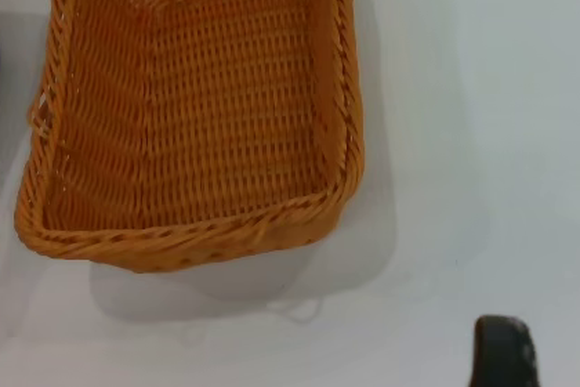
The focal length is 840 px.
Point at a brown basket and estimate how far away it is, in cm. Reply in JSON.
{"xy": [192, 69], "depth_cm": 61.1}
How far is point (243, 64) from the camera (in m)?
0.609
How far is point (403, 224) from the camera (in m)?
0.527
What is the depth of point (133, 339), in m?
0.509
